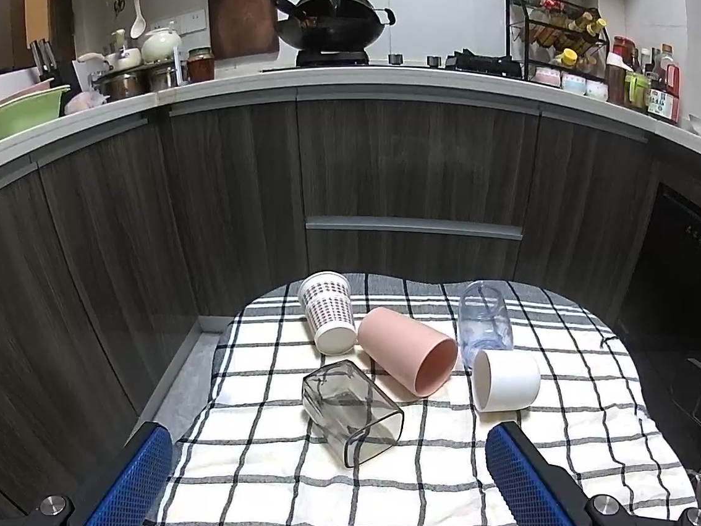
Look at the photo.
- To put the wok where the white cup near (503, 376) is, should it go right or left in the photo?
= right
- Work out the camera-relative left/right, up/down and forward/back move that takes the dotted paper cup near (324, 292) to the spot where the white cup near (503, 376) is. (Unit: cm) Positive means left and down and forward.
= -18.6, 9.4, -13.3
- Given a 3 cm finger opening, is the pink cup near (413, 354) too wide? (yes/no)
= Yes.
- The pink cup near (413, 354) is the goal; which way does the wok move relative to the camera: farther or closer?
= closer
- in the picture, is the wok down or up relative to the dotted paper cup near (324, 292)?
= up
